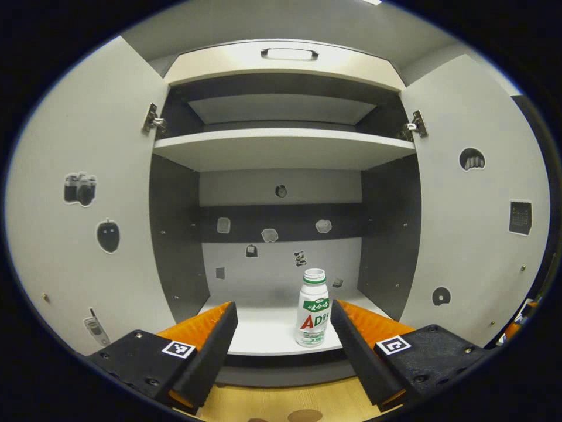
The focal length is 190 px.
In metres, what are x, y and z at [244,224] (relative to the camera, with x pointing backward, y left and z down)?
(-0.527, 0.103, 0.045)

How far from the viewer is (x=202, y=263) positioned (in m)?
0.503

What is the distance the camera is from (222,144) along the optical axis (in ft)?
0.922

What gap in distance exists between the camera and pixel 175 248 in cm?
34.6

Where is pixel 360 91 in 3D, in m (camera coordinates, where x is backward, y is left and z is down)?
(-0.300, -0.171, -0.296)

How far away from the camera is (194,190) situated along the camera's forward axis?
47.6 cm

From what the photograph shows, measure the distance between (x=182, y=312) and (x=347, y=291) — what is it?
49.9cm

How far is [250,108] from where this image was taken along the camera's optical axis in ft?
1.369

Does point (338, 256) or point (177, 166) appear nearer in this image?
point (177, 166)

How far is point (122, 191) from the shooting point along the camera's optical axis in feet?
0.570

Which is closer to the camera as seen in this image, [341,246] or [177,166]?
[177,166]

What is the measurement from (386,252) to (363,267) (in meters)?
0.141

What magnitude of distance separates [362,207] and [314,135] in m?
0.373

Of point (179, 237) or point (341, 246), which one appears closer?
point (179, 237)

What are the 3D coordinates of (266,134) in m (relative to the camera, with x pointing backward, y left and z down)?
(-0.255, 0.022, -0.128)

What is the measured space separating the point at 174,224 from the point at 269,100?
1.275 ft

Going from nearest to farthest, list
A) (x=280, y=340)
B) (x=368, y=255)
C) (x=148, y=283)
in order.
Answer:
(x=148, y=283) → (x=280, y=340) → (x=368, y=255)

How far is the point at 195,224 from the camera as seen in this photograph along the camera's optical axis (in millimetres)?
476

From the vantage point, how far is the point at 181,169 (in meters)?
0.390

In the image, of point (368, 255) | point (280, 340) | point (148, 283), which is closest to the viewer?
point (148, 283)

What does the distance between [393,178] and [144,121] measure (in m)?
0.509

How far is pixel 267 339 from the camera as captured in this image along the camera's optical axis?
1.045ft

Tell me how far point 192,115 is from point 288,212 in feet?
1.341
